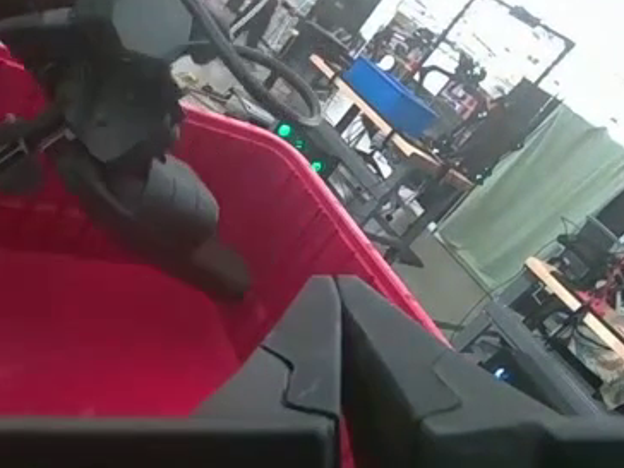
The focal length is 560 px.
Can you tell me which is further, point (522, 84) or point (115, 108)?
point (522, 84)

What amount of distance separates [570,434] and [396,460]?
0.118 feet

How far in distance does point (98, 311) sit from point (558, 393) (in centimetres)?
267.4

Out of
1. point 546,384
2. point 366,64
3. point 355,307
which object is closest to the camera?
point 355,307

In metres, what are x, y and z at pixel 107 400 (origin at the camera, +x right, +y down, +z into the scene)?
(-0.178, 0.144, 0.473)

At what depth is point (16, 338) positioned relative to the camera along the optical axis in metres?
0.463

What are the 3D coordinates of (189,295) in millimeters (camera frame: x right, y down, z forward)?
(-146, 73, 651)

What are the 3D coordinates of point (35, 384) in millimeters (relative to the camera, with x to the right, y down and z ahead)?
(-227, 123, 441)

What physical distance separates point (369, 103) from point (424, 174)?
1.909ft

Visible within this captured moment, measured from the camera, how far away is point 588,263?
11.026ft

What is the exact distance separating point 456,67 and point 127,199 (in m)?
3.738

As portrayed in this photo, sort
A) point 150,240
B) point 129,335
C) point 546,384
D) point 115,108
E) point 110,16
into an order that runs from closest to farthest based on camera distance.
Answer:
1. point 110,16
2. point 115,108
3. point 150,240
4. point 129,335
5. point 546,384

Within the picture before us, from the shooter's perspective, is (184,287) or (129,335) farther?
(184,287)

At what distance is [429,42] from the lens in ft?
12.817

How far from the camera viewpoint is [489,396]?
0.064 metres

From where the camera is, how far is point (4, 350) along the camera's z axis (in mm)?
446

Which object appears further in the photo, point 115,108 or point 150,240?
point 150,240

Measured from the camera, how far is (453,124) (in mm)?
3776

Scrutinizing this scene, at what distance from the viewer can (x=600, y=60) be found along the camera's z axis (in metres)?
3.906

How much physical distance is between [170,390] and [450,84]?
363.6 cm

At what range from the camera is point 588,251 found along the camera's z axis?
3446mm

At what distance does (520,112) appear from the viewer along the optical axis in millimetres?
3719

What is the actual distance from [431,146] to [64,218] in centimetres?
343.6
